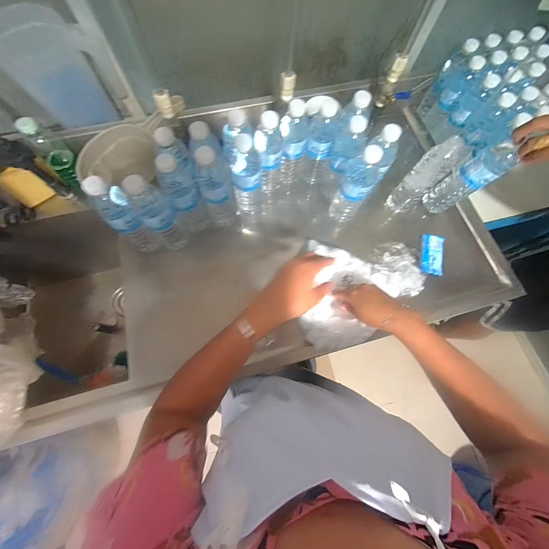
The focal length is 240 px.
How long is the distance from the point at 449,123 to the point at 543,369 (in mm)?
1384

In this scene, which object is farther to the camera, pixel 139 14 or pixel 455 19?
pixel 455 19

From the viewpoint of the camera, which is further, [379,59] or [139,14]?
[379,59]

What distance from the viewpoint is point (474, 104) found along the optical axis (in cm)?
58.3

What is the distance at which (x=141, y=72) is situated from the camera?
52.5 cm

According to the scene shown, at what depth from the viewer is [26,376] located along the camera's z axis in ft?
1.40

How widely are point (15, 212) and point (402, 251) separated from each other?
3.187ft

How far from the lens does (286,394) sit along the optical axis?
35.3 centimetres

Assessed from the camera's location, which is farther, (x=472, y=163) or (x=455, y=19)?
(x=455, y=19)

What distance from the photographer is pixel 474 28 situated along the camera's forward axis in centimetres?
59.3

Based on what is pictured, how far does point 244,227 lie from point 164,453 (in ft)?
1.60

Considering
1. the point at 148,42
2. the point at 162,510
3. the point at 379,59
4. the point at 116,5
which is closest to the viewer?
the point at 162,510

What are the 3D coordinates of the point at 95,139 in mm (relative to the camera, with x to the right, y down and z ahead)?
(-395, -298, 523)

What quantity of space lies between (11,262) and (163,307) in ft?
2.67

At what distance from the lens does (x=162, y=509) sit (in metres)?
0.20

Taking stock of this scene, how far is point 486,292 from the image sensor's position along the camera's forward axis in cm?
54.3

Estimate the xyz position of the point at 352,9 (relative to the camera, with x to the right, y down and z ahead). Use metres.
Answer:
(0.183, -0.620, 0.555)

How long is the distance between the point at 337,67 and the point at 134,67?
19.68 inches

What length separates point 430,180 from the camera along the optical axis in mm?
514

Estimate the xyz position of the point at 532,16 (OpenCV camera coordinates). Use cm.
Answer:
(63.6, -63.6, 58.4)

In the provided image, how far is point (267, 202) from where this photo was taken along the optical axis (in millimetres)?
659

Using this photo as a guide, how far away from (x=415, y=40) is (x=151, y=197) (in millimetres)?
737

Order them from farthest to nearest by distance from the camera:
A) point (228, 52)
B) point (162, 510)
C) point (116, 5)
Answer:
point (228, 52) > point (116, 5) > point (162, 510)
